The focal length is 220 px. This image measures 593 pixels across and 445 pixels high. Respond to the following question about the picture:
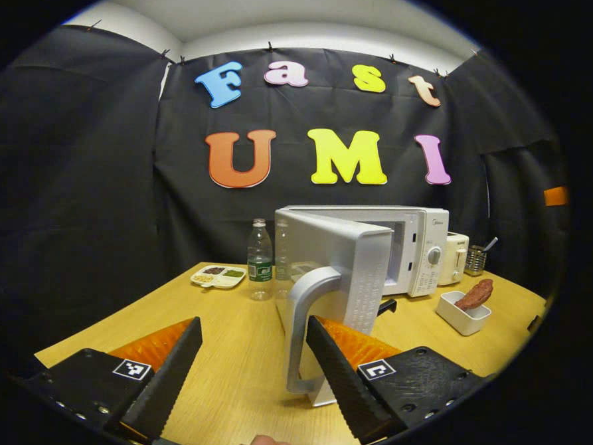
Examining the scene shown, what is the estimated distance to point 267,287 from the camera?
1.593 feet

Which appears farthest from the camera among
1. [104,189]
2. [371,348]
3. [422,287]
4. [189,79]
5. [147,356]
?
[189,79]

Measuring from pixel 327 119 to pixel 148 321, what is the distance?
105.1 centimetres

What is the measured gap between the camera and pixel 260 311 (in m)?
0.423

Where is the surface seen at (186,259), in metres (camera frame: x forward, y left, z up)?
(0.825, 0.477, -0.184)

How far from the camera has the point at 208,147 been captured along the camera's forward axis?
2.688 ft

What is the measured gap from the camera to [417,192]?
0.852 metres

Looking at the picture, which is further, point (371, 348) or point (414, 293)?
point (414, 293)

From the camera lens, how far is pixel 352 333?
11.6cm

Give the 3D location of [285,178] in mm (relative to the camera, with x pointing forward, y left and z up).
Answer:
(867, 43, 205)

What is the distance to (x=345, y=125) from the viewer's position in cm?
87.6

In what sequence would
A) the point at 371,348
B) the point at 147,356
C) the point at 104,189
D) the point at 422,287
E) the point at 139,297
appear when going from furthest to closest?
the point at 139,297
the point at 104,189
the point at 422,287
the point at 371,348
the point at 147,356

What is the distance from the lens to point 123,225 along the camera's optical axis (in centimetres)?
61.9

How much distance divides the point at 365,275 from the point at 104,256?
33.26 inches

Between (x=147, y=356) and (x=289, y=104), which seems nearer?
(x=147, y=356)

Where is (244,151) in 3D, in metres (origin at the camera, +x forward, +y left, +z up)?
(0.842, 0.214, 0.349)

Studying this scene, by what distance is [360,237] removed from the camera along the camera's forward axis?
128mm

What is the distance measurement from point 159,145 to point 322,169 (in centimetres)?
74.7

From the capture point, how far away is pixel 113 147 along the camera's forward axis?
1.788 feet

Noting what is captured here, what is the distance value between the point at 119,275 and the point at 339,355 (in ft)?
2.839

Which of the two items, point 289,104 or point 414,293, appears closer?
point 414,293

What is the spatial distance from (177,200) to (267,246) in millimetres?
567

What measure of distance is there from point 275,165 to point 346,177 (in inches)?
12.11
